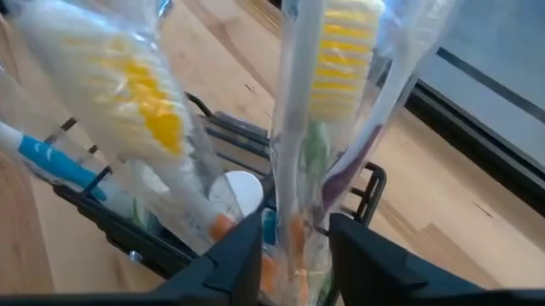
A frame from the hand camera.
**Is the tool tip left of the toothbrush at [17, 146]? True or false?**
false

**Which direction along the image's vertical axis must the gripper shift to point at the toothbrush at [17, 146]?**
up

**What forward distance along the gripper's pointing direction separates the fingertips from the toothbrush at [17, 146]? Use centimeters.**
about 2.4 centimeters

